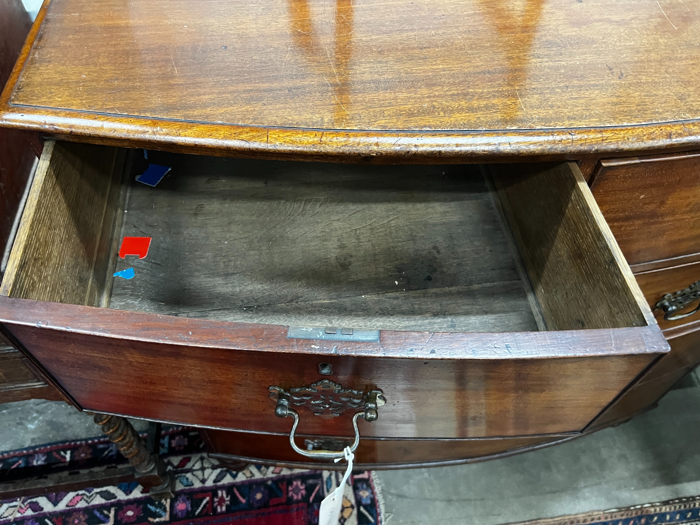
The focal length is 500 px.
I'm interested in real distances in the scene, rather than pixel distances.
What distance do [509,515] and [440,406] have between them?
0.61 meters

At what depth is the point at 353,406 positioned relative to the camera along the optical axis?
0.48 meters

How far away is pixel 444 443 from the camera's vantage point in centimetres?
82

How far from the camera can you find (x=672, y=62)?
1.86 ft

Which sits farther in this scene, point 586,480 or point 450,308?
point 586,480

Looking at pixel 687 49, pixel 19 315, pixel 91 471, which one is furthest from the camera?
pixel 91 471

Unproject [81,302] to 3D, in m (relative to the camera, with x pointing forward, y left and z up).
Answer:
(0.60, 0.32, -0.05)

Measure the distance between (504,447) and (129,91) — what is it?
82 cm

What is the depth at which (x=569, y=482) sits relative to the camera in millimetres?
985

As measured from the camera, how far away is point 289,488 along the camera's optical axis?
38.1 inches

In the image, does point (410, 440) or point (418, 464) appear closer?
point (410, 440)

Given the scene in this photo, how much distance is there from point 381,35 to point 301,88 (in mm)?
144

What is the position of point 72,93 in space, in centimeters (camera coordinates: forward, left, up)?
(52, 29, 18)

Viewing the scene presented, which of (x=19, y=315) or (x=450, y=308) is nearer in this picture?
(x=19, y=315)

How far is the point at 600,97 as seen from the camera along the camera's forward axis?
52 cm

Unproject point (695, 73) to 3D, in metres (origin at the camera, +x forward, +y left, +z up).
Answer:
(0.55, -0.38, 0.21)

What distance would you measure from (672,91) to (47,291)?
69cm

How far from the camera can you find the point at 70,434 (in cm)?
102

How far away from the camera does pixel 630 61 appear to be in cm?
56

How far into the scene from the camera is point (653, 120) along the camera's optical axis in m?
0.50

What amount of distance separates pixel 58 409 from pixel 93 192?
2.05 ft

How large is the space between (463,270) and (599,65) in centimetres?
30

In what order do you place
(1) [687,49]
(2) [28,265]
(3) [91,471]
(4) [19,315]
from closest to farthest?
(4) [19,315] → (2) [28,265] → (1) [687,49] → (3) [91,471]
